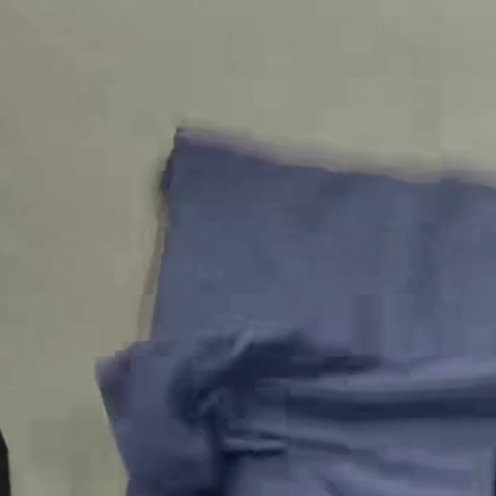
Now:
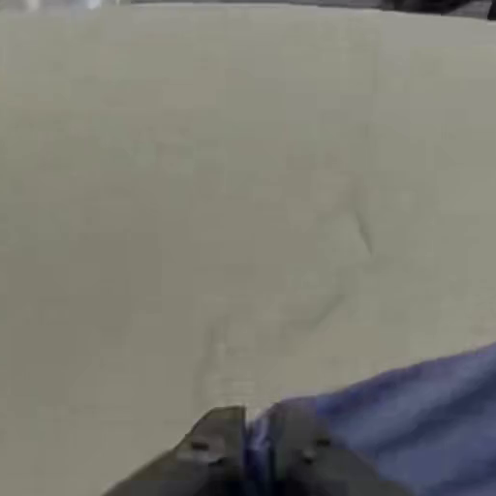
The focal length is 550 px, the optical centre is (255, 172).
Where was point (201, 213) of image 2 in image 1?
[236, 88]
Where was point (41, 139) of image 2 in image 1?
[63, 1]
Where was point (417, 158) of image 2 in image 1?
[488, 62]
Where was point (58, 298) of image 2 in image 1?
[53, 168]
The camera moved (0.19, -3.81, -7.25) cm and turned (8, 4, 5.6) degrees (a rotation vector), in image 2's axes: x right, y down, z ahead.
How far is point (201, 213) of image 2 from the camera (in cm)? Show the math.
Same point in image 1: (236, 88)
Lens distortion: small
With the camera's turn undone = (236, 88) rotated by (-8, -4, -5.6) degrees = (193, 169)
Disparity in y = 169 - 213 = -44 px
Pixels from centre = 169 - 172 = -3 px
Depth = (focal length * move down - pixels from centre * move ahead) / disparity = (550 * (-3.81) - (-3) * (-7.25)) / (-44) = (-2095.5 - 21.75) / (-44) = -2117.25 / (-44) = 48.1 cm
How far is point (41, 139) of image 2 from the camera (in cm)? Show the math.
Same point in image 1: (63, 1)
Lens distortion: too large to triangulate
Depth by eye ≈ 56.8 cm
